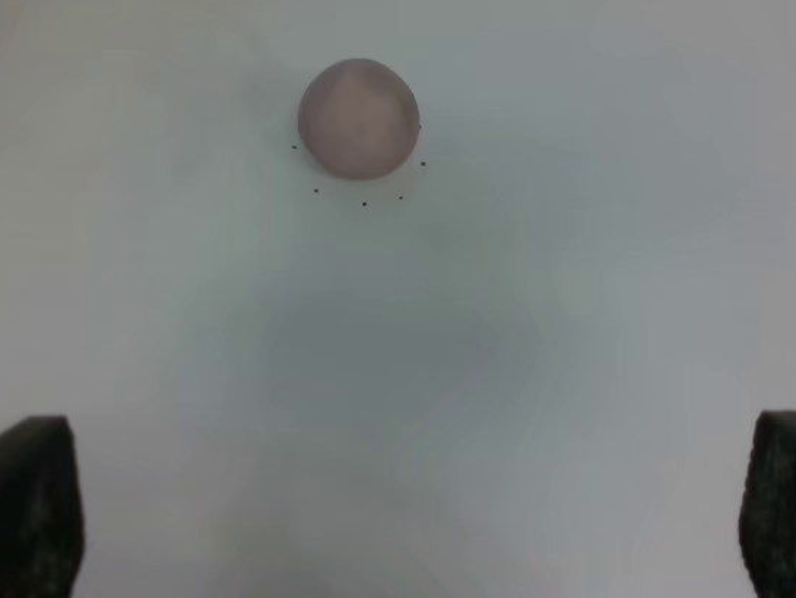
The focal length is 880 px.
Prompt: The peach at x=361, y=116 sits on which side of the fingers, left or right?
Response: Left

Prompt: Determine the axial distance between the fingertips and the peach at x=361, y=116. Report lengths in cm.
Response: About 36.0 cm

